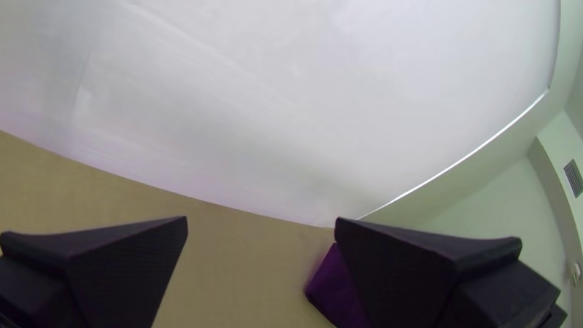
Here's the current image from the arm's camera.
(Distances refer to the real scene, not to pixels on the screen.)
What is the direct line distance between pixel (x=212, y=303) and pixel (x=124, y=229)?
16.5 inches.
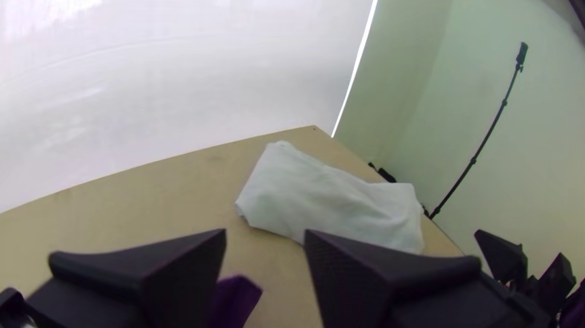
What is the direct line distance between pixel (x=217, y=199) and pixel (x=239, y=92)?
12.5 inches.
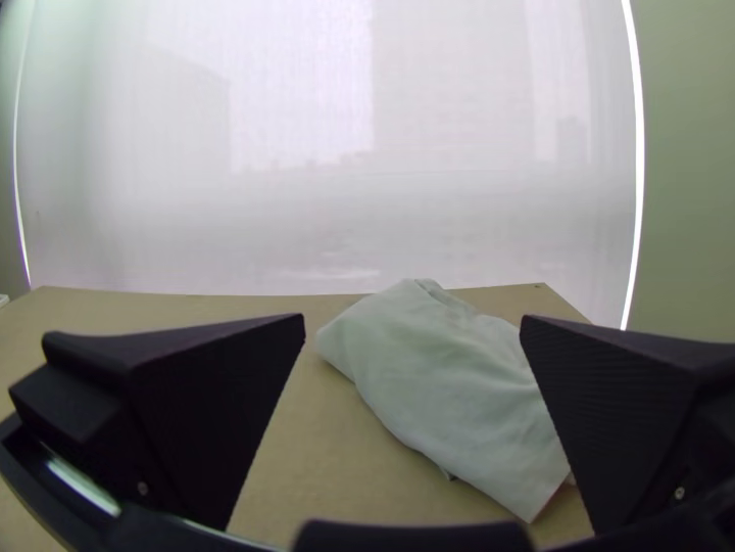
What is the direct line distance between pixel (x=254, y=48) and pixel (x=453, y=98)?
16.3 inches.
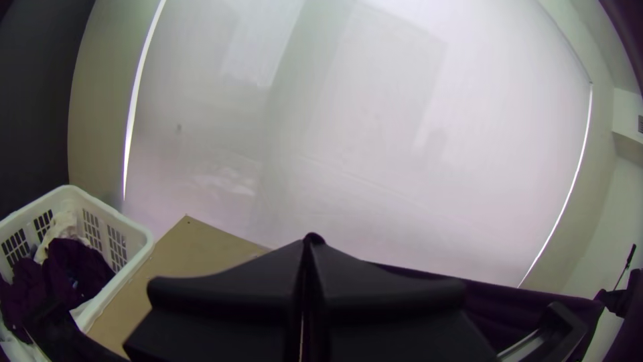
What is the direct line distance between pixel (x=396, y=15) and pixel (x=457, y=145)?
15.9 inches.
